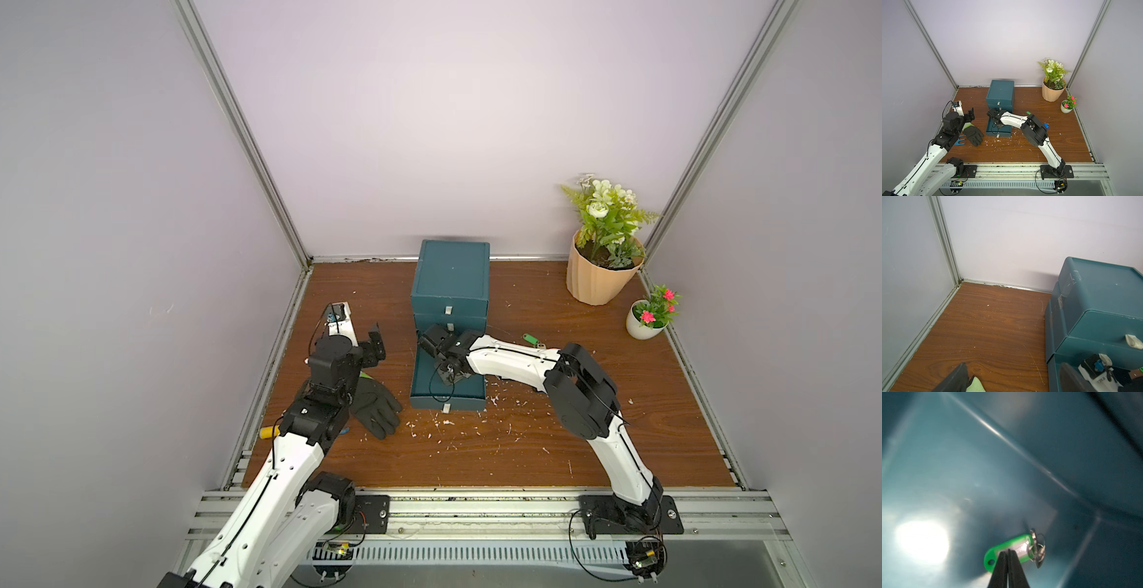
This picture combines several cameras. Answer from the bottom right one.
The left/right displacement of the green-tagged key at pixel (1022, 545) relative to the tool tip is 1.9 cm to the right.
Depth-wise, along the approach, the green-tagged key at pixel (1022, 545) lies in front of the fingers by 1.3 cm.
